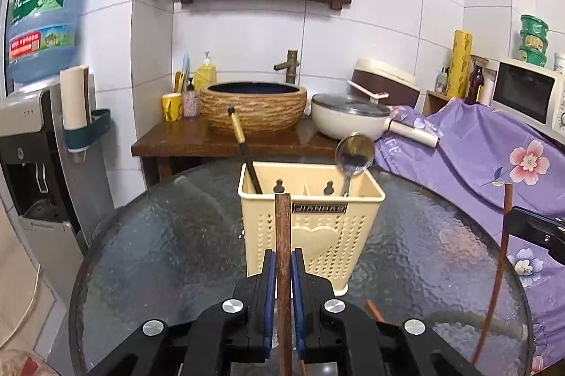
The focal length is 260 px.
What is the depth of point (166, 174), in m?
0.812
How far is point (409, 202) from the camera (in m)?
0.550
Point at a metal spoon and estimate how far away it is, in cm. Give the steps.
Location: (354, 154)
Edges: (335, 151), (363, 172)
Size in the image = sqrt((363 - 335)^2 + (172 - 151)^2) = 35 px
True size: about 3.9 cm
Distance = focal length * true size / size in the image = 260 * 3.9 / 35 = 29.0 cm
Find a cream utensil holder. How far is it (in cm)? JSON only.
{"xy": [331, 226], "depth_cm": 25.4}
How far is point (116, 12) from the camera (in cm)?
54.5
